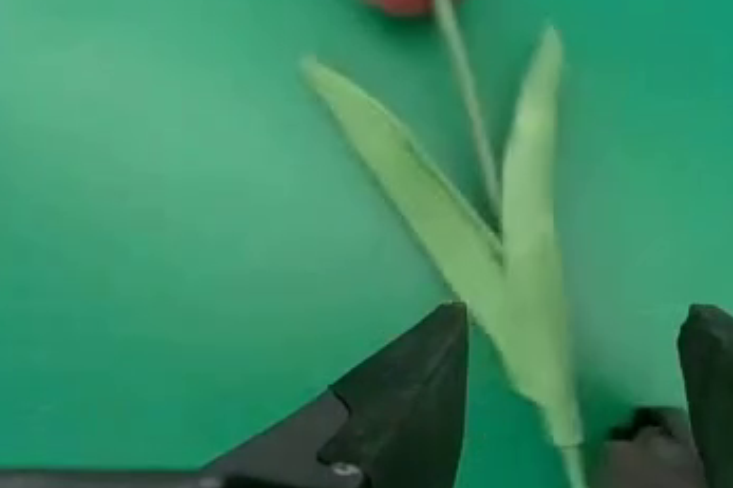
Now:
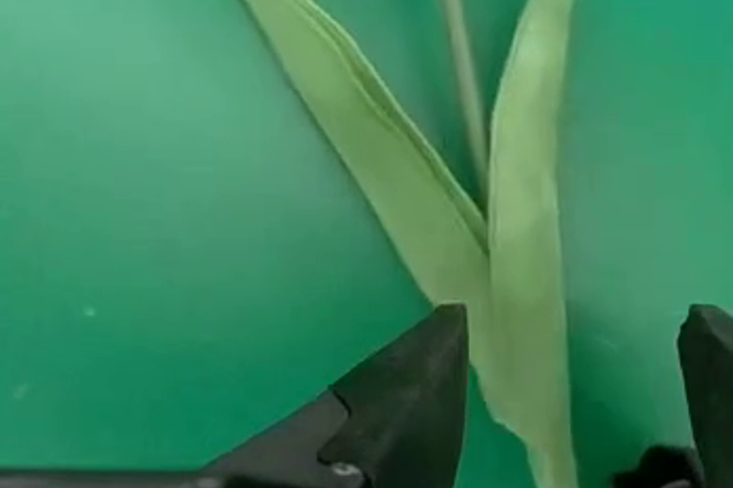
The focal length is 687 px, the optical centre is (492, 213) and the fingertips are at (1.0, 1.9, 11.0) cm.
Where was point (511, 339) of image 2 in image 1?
[524, 329]
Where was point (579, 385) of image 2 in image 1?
[583, 362]
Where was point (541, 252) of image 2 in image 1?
[544, 263]
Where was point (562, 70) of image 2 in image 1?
[555, 132]
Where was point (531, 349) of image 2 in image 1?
[540, 335]
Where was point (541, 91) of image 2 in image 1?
[539, 149]
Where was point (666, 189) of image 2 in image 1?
[650, 215]
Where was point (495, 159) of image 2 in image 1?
[505, 198]
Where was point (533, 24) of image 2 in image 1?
[528, 97]
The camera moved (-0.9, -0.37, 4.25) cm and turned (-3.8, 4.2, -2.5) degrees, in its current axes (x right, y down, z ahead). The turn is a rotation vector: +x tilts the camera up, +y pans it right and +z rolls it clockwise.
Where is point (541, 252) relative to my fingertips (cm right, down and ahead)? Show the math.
In image 1: (544, 263)
Lens distortion: small
With the camera's turn undone = (544, 263) rotated by (3.8, -4.2, 2.5) degrees = (492, 218)
Shift in x = 492 - 541 = -49 px
Pixels from centre = 492 - 492 = 0 px
Depth = (focal length * move right - pixels from centre * move ahead) / shift = (687 * (-0.9) - 0 * 4.25) / (-49) = (-618.3 - 0) / (-49) = -618.3 / (-49) = 12.6 cm
Right of the camera = (x - centre x) * depth / focal length = (541 - 492) * 12.6 / 687 = 0.9 cm
Down from the camera = (y - centre y) * depth / focal length = (252 - 213) * 12.6 / 687 = 0.7 cm
From the fingertips = (right, down, depth) - fingertips = (0.9, 0.7, 12.6) - (1.0, 1.9, 11.0) = (-0.1, -1.2, 1.6) cm
Is that point where the fingertips would close? no
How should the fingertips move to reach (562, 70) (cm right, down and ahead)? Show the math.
In image 1: (555, 132)
Lens distortion: small
With the camera's turn undone = (555, 132) rotated by (3.8, -4.2, 2.5) degrees = (509, 88)
Shift in x = 509 - 562 = -53 px
Pixels from centre = 509 - 492 = 17 px
Depth = (focal length * move right - pixels from centre * move ahead) / shift = (687 * (-0.9) - 17 * 4.25) / (-53) = (-618.3 - 72.25) / (-53) = -690.55 / (-53) = 13.0 cm
Right of the camera = (x - centre x) * depth / focal length = (562 - 492) * 13.0 / 687 = 1.3 cm
Down from the camera = (y - centre y) * depth / focal length = (70 - 213) * 13.0 / 687 = -2.7 cm
From the fingertips = (right, down, depth) - fingertips = (1.3, -2.7, 13.0) - (1.0, 1.9, 11.0) = (0.3, -4.6, 2.0) cm
Is that point where the fingertips would close? no
